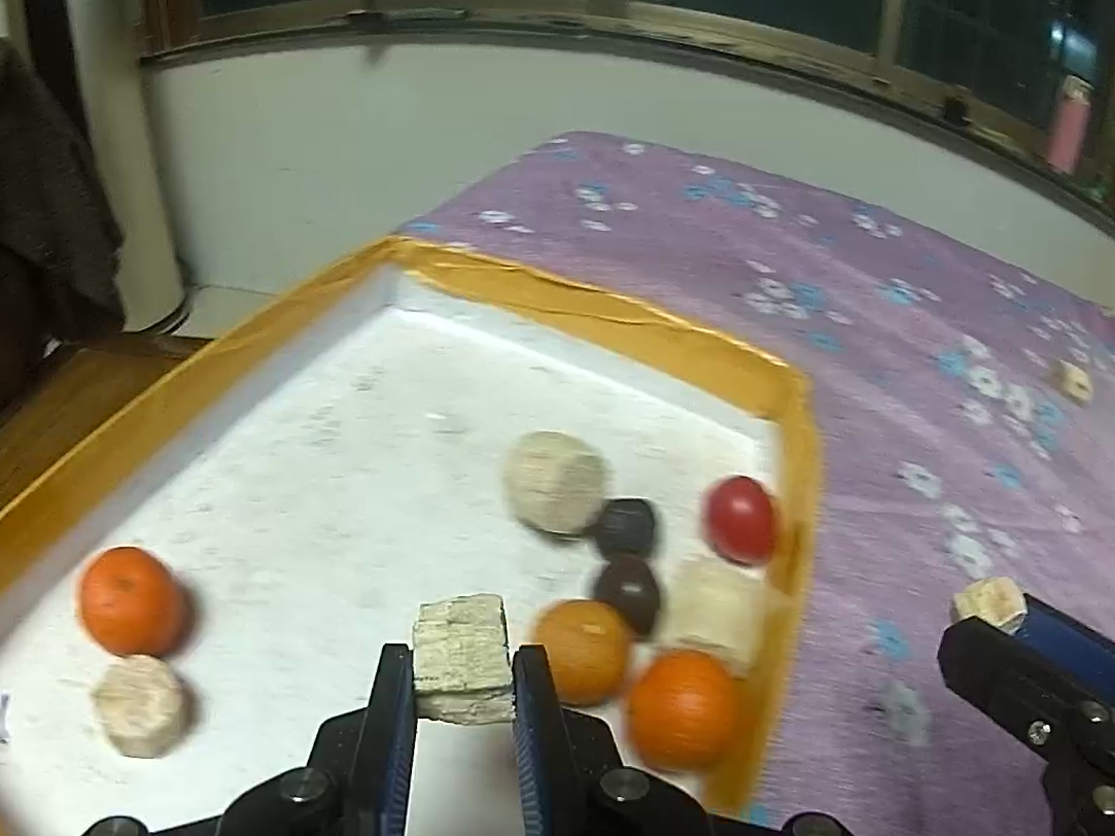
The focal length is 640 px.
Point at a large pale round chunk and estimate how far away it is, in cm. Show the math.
Pixel: (552, 474)
Opposite edges: (505, 466), (604, 499)
Size in pixels = sqrt((604 - 505)^2 + (499 - 466)^2) = 104 px
Actual size: about 3.5 cm
Depth = focal length * actual size / size in pixels = 640 * 3.5 / 104 = 21.5 cm
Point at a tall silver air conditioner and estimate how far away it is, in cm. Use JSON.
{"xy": [71, 18], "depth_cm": 96.4}
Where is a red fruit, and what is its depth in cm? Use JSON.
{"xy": [740, 520], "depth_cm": 20.5}
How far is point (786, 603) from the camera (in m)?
0.17
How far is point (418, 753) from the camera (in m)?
0.17
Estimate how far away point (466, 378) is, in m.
0.28
